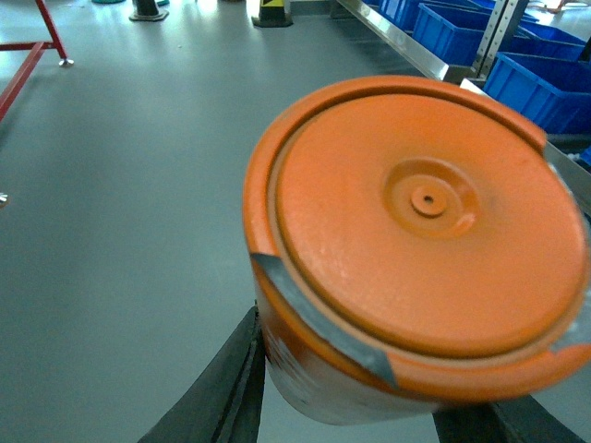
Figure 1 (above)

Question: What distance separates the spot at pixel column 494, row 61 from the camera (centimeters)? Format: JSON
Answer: {"value_cm": 152.7}

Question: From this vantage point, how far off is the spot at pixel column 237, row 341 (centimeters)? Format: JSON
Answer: {"value_cm": 8.3}

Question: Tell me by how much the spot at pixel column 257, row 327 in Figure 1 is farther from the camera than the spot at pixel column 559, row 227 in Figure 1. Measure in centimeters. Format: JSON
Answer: {"value_cm": 2.3}

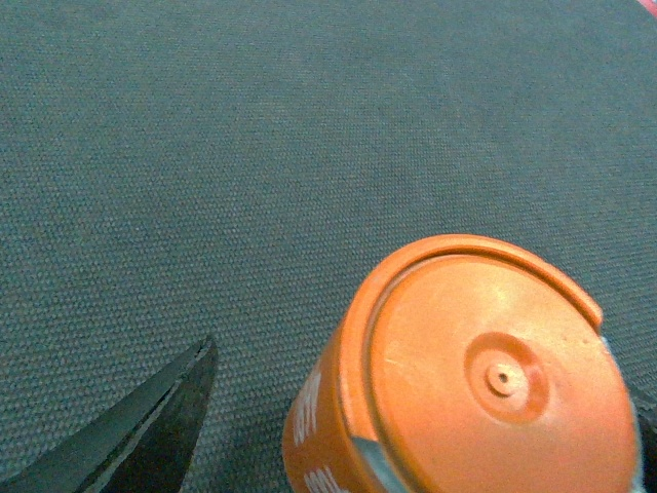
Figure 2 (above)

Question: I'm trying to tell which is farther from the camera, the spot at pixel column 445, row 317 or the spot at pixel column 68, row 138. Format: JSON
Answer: {"value": "spot at pixel column 68, row 138"}

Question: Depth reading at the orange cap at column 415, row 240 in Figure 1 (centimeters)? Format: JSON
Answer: {"value_cm": 6.3}

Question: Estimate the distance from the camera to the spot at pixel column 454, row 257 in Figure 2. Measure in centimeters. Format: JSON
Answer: {"value_cm": 6.8}

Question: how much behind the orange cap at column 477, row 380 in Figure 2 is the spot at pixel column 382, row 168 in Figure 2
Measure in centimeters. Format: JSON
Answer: {"value_cm": 13.0}

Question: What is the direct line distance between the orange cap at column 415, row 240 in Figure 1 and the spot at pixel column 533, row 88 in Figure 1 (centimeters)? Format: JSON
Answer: {"value_cm": 151.6}

